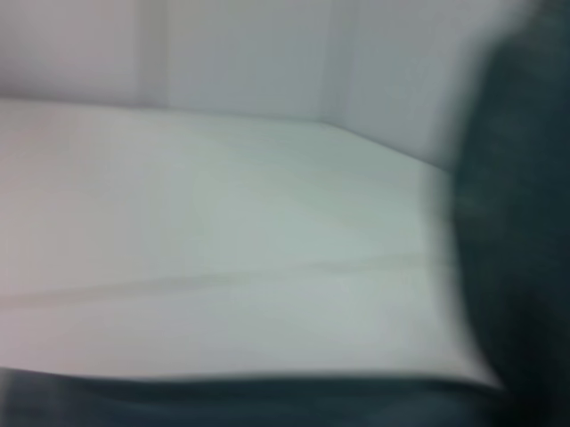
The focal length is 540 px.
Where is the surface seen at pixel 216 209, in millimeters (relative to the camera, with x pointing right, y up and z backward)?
(-64, 7, -559)

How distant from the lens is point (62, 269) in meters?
0.39

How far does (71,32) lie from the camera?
854 millimetres

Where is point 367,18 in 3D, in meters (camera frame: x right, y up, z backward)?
(0.172, 0.387, -1.067)

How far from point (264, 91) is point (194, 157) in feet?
1.26

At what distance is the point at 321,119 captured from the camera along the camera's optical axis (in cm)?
116.4

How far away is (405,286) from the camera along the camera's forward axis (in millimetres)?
469

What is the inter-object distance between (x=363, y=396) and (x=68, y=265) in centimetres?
22.6

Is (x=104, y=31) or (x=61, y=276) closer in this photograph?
(x=61, y=276)

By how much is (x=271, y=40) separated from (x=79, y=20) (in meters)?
0.35

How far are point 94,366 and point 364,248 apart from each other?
1.016 feet

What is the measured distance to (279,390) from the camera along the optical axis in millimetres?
291

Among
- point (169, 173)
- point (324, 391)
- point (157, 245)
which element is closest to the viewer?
point (324, 391)

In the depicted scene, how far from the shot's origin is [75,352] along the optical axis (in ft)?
0.98

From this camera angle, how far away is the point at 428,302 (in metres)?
0.45

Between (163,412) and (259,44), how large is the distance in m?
0.87

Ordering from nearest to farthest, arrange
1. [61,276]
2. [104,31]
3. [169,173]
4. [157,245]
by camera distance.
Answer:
[61,276], [157,245], [169,173], [104,31]

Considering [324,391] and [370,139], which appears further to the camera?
[370,139]

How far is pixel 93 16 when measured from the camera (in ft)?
2.82

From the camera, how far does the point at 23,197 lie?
19.52 inches

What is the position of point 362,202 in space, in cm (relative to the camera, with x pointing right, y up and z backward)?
(10.5, 1.7, -68.6)

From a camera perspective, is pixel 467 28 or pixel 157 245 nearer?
pixel 157 245

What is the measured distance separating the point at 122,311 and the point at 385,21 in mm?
865
